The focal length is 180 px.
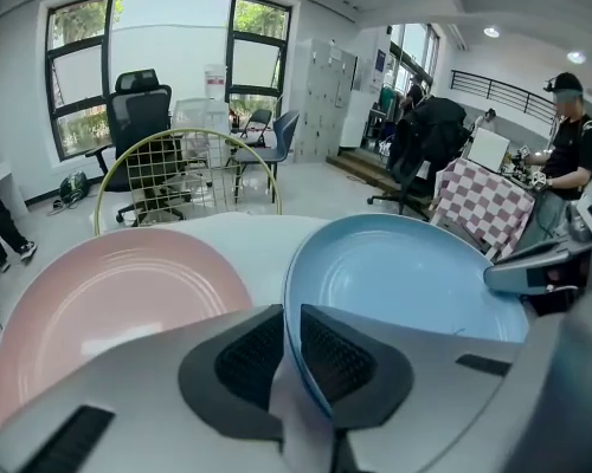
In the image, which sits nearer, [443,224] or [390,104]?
[443,224]

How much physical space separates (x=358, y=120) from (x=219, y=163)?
8.006 ft

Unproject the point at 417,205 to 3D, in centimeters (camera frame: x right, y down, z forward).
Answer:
(137.0, -32.7, 178.6)

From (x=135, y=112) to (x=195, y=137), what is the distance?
0.547m

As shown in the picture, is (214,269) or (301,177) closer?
(214,269)

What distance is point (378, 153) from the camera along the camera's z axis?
3.041 meters

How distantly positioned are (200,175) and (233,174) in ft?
1.280

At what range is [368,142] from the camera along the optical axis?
11.338 feet

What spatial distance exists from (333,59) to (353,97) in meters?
0.728

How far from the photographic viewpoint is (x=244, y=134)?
2032 millimetres

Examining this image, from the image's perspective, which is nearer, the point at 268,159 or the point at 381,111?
the point at 268,159

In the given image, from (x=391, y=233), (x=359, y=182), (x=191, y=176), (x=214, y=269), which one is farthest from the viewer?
(x=359, y=182)

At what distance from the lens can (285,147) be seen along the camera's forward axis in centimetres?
125.8

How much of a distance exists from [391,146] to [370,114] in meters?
2.343

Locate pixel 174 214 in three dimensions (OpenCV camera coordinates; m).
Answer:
(-0.893, -0.146, 1.155)

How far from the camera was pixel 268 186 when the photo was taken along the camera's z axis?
6.042 feet

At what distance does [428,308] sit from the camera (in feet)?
0.498

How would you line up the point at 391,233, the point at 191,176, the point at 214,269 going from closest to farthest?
the point at 214,269, the point at 391,233, the point at 191,176

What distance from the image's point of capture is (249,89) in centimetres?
215.6

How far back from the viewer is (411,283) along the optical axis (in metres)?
0.163

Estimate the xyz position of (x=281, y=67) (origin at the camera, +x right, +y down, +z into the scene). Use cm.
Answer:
(-21.8, -267.2, 212.5)

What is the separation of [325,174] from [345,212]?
0.972 meters

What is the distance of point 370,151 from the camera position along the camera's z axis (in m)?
3.045
